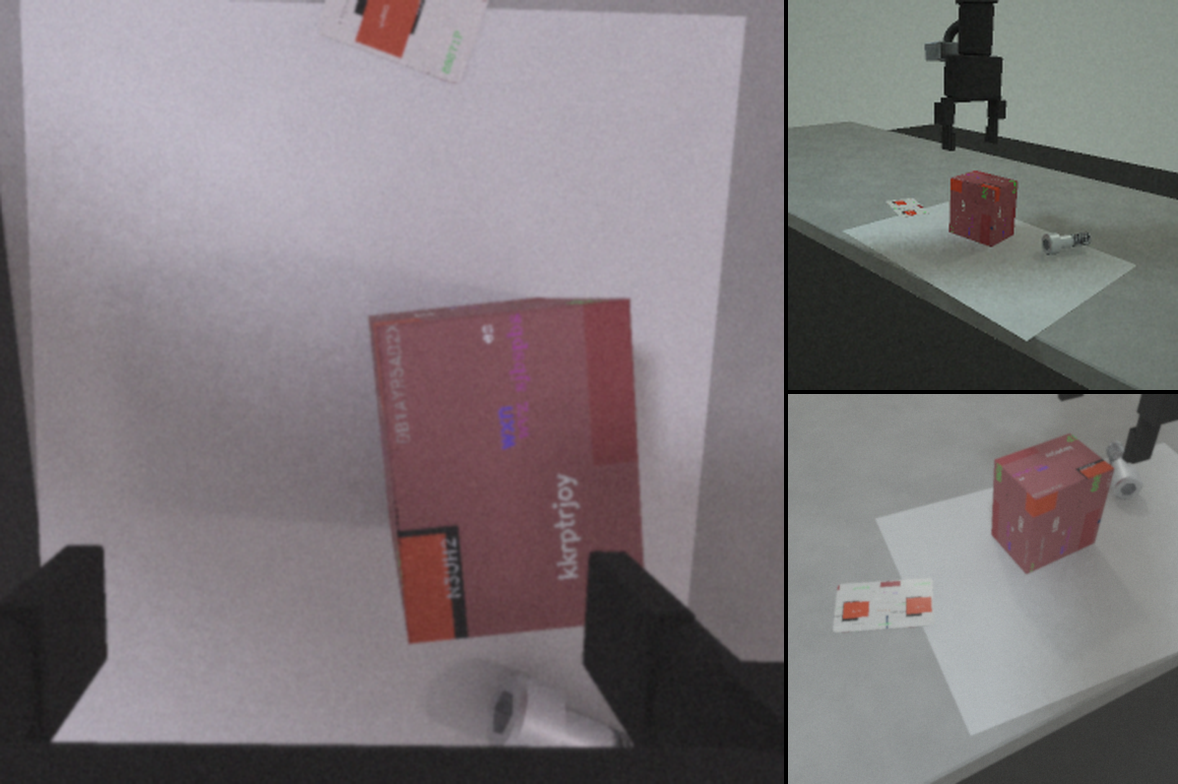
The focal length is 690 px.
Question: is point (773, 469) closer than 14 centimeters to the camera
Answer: no

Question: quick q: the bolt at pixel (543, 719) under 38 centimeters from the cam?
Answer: yes

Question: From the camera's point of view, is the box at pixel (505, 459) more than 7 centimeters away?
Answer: yes

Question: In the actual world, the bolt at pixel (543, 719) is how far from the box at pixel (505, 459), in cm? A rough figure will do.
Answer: 13 centimeters

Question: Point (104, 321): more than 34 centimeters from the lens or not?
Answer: no

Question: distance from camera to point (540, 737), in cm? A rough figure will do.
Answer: 25 centimeters

